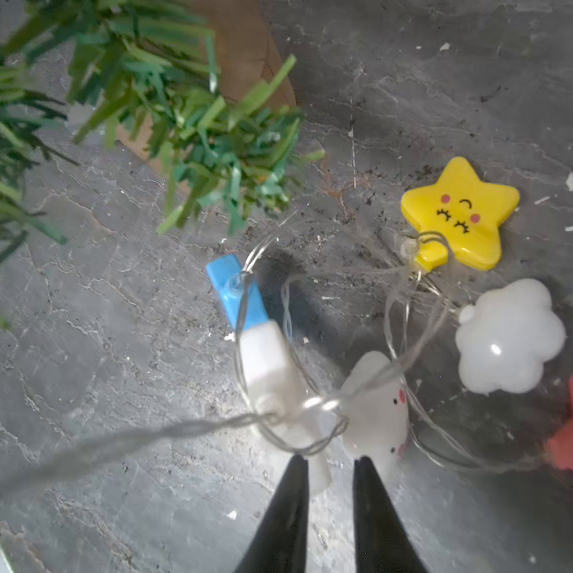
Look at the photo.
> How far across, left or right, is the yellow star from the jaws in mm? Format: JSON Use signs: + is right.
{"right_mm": 65}
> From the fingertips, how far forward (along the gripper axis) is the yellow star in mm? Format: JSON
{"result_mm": 105}
